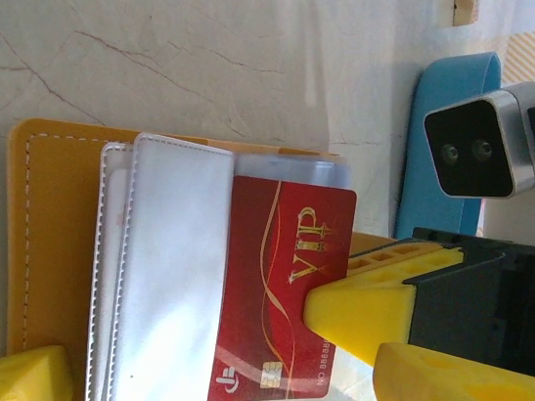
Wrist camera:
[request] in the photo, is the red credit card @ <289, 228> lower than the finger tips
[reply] No.
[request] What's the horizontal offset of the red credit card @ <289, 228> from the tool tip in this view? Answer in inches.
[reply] Looks like 1.0 inches to the right.
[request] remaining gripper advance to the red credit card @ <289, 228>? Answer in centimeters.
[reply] 5.5 centimeters.
